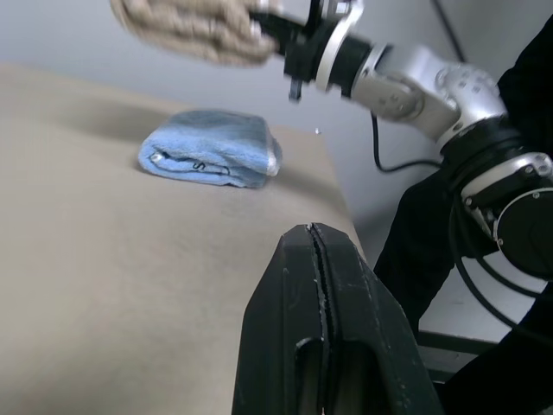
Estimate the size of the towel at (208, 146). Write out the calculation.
Physical size: about 15.7 cm
Opposite edges: (148, 138), (281, 157)
Size in pixels = sqrt((281 - 148)^2 + (157 - 138)^2) = 134 px
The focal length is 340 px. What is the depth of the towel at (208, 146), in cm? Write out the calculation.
Depth = focal length * physical size / size in pixels = 340 * 15.7 / 134 = 39.8 cm
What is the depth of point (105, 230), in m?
0.291
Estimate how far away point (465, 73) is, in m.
0.283
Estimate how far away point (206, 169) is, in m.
0.402
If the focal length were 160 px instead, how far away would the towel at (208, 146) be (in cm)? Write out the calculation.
Depth = focal length * physical size / size in pixels = 160 * 15.7 / 134 = 18.7 cm
